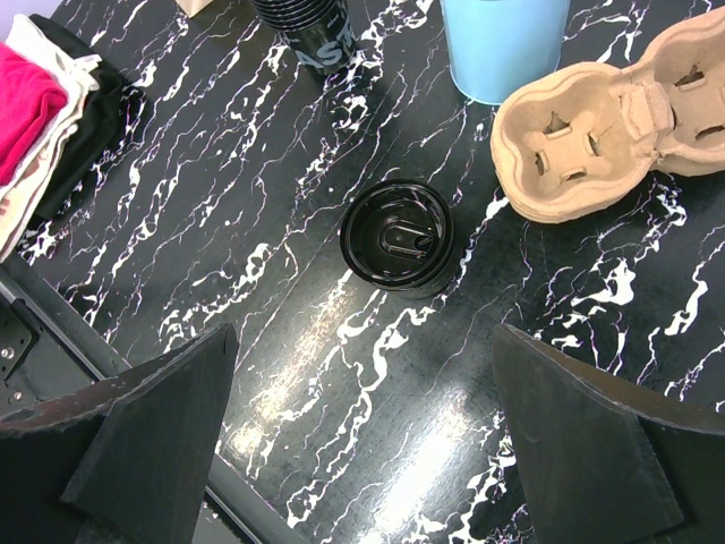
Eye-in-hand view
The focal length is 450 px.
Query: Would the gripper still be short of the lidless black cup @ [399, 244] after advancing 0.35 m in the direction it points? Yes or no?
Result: No.
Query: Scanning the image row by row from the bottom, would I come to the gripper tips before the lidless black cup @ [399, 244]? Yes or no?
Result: Yes.
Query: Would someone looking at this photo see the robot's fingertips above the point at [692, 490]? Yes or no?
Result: Yes.
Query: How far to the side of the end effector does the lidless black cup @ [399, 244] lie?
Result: Right: 0.028 m.
